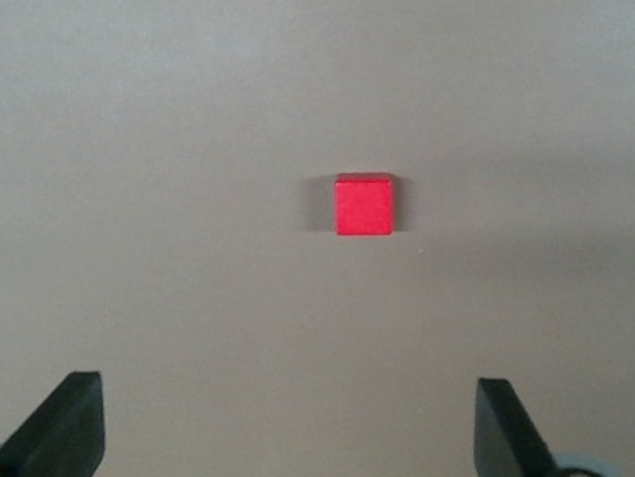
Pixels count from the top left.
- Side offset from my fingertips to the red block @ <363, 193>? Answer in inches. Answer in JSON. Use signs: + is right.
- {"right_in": 1.5}
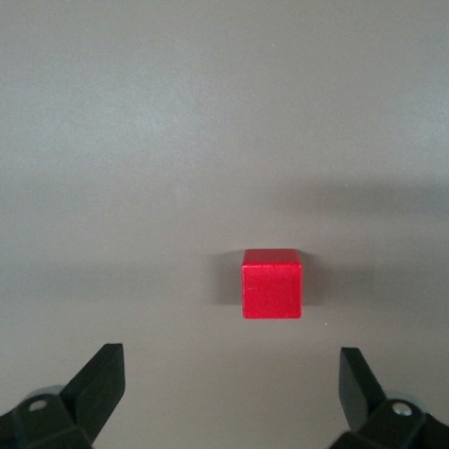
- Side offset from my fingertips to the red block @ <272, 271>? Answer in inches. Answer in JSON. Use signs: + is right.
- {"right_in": 1.0}
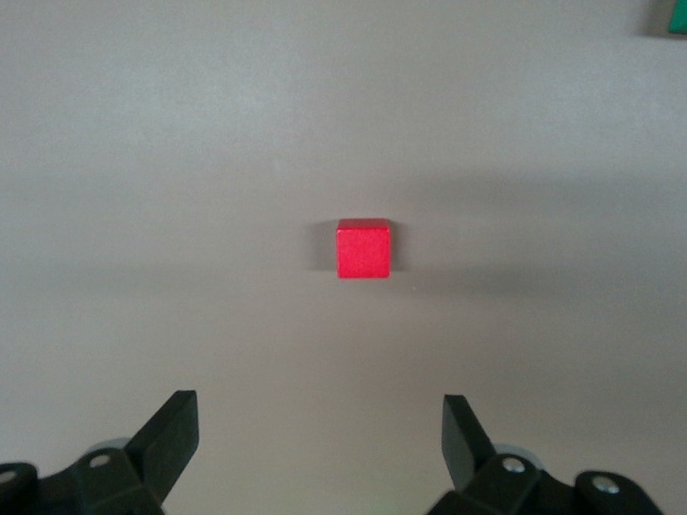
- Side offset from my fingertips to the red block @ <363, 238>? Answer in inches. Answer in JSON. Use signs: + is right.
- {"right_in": 1.0}
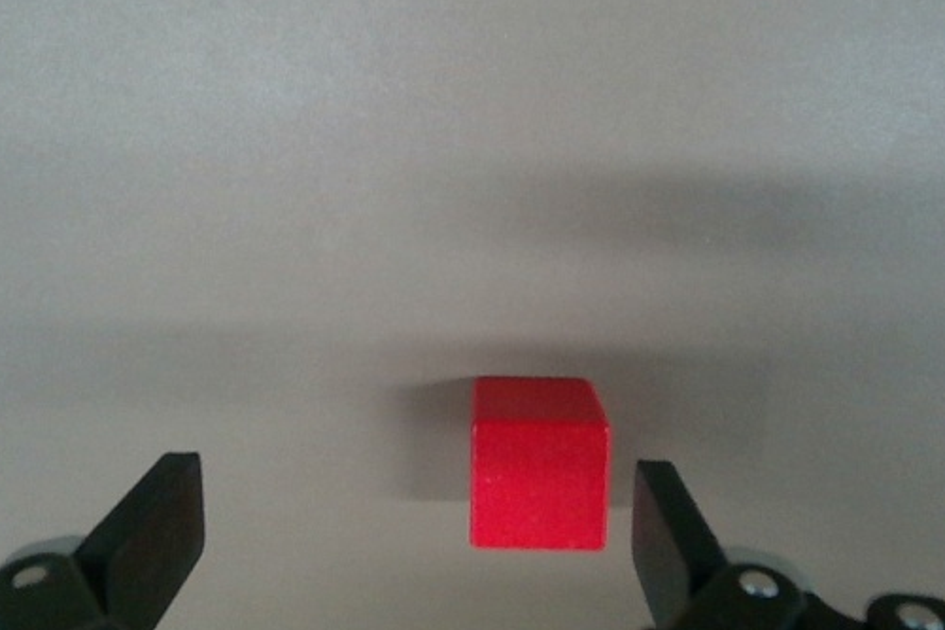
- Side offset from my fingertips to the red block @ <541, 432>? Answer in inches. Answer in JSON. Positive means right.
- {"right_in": 1.5}
